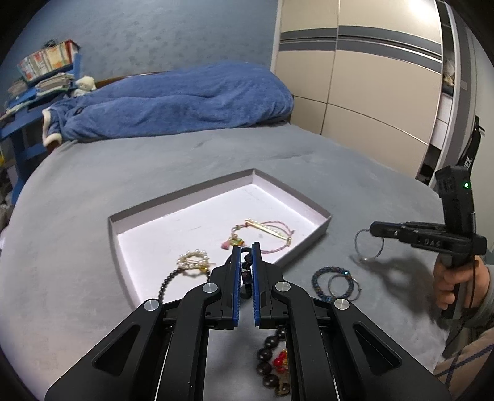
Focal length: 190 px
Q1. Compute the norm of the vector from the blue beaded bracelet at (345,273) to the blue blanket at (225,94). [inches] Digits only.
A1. 40.0

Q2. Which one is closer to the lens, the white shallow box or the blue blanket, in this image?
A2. white shallow box

